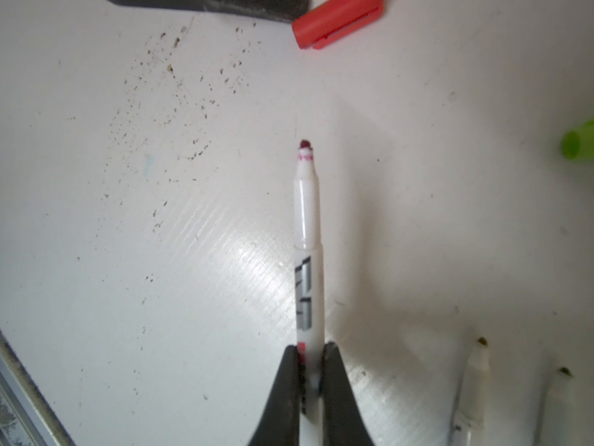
**Please estimate how far the red pen at column 307, row 216 lies from the counter at column 60, row 193.**
6.8 in

**Depth to the red pen at column 307, row 216, please.**
3.3 in

**So how far away from us is the counter at column 60, row 193 in this picture?**
6.4 in

**The point at column 193, row 58 vs the point at column 473, row 149, which is nearer the lens?**
The point at column 473, row 149

**What's the camera's distance to the point at column 450, row 212?**
4.0 in

**Compare the point at column 17, row 281 with the point at column 536, row 248: which one is closer to the camera?**
The point at column 536, row 248

**How much distance separates the camera from the point at column 510, row 200?**
3.8 in

